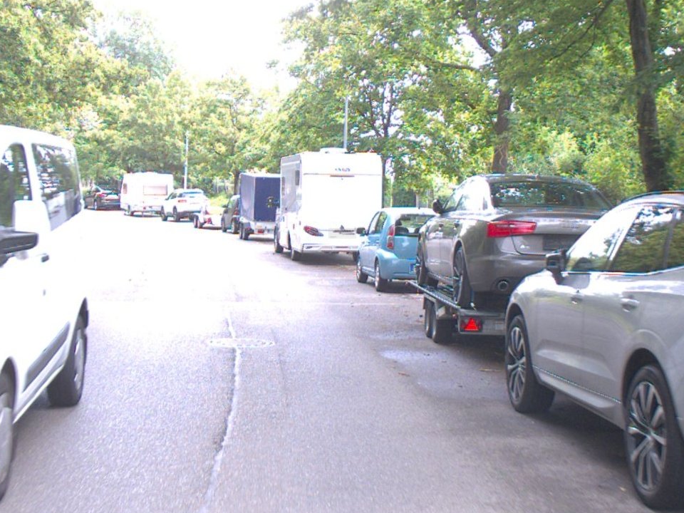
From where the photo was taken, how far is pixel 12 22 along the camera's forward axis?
73.8ft

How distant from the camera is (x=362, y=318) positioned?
640 inches

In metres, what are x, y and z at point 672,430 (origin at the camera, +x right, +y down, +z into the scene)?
(1.73, 0.87, 6.09)

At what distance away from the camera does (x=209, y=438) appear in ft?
25.6

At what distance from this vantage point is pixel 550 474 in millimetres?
6872

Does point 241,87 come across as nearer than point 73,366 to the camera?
No

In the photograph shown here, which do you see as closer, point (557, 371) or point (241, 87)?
point (557, 371)

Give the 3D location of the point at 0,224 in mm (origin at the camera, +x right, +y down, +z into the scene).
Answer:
(-1907, -168, 6414)

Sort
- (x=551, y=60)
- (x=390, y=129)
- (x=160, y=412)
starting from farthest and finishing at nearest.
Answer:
(x=390, y=129), (x=551, y=60), (x=160, y=412)

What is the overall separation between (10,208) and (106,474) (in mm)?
1560

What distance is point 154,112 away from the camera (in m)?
77.1

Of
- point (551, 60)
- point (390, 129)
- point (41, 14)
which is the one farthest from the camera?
point (390, 129)

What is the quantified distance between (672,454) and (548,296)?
7.82ft

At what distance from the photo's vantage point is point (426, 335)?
14.2 meters

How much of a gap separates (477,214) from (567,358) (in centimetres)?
402

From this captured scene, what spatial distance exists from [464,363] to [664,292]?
5.61 metres

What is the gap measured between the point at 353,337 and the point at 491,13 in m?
6.45

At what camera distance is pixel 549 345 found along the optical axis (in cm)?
840

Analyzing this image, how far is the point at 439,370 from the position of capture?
1127cm

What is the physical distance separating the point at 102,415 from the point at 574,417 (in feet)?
11.5

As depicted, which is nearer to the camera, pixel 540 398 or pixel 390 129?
pixel 540 398

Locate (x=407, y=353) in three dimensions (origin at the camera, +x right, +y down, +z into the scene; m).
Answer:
(0.71, 0.99, 12.43)

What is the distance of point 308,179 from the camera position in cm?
2989
